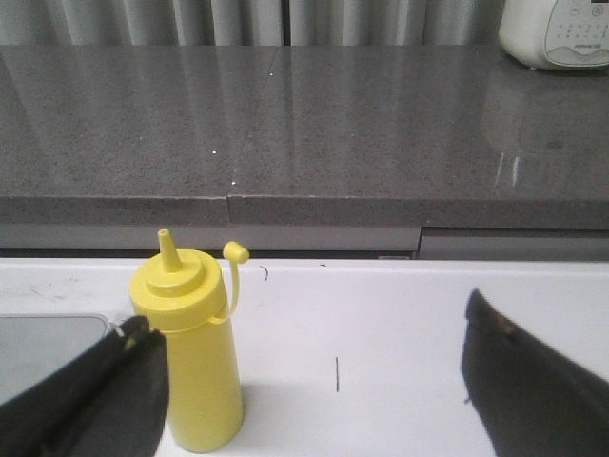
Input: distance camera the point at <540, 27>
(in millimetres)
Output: around 800 millimetres
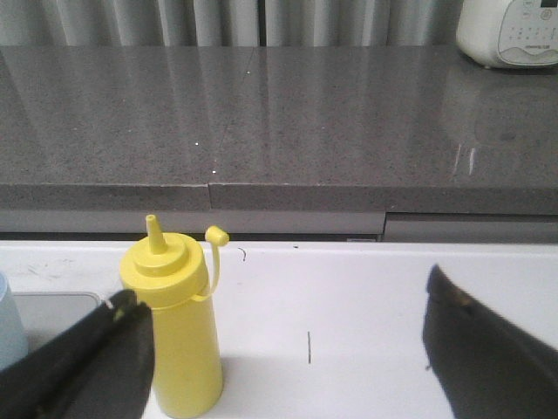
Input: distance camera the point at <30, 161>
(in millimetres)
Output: around 578 millimetres
